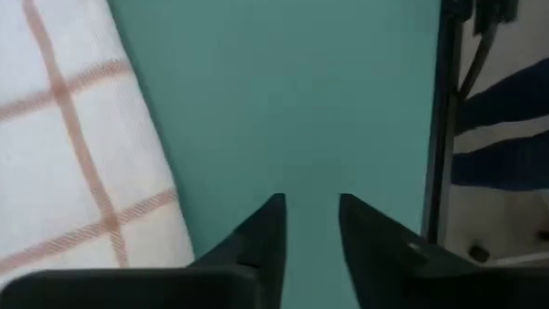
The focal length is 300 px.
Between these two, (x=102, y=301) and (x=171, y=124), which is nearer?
(x=102, y=301)

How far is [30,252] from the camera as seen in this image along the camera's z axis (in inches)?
4.63

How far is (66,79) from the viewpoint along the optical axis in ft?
0.415

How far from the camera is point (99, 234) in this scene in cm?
12.3

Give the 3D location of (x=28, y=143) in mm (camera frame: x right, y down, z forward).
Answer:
(-98, -4, 121)

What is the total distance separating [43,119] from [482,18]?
0.798 ft

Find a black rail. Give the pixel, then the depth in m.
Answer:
[438, 126], 0.167 m

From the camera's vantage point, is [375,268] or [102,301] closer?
[102,301]

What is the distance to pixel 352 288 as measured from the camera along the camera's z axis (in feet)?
0.469

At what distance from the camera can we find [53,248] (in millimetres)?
119

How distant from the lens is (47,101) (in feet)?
0.408

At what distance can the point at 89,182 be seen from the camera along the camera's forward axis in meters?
0.124

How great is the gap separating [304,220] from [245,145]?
0.149 ft

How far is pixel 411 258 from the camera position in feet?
0.198

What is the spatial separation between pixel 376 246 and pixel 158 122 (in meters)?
0.105

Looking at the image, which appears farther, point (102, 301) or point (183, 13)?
point (183, 13)

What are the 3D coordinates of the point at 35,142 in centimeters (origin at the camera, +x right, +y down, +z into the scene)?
(-9.6, -0.5, 12.2)
